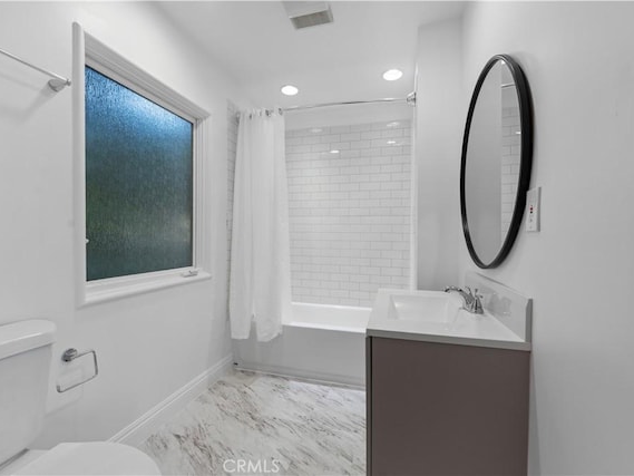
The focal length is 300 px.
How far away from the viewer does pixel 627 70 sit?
1.79ft

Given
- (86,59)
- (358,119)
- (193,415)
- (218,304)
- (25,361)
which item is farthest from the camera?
(358,119)

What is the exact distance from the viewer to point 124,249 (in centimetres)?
167

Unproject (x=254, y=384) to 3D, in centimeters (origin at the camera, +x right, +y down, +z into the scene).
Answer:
(-49, 114, 233)

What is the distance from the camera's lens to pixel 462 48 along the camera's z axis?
192cm

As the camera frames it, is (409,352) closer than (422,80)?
Yes

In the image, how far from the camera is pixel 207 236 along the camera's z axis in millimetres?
2255

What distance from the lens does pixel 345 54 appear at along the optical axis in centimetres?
219

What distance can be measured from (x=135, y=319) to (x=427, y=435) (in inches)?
59.4

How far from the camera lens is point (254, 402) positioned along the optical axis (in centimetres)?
207

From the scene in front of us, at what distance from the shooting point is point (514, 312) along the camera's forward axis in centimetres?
105

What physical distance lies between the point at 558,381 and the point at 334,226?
2.66 meters

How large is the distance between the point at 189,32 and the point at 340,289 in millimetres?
2604

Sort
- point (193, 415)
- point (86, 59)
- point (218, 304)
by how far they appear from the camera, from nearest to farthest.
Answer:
point (86, 59), point (193, 415), point (218, 304)

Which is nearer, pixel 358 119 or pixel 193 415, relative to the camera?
pixel 193 415

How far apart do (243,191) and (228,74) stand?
975mm

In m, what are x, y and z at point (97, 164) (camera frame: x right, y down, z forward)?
(-1.11, -0.37, 1.51)

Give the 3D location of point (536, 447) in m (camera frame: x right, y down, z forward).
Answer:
(0.65, 0.62, 0.89)

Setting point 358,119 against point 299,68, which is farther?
point 358,119

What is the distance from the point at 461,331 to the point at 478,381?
159 mm

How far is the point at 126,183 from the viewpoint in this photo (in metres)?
1.68

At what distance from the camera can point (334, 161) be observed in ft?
11.0

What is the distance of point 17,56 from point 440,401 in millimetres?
1966
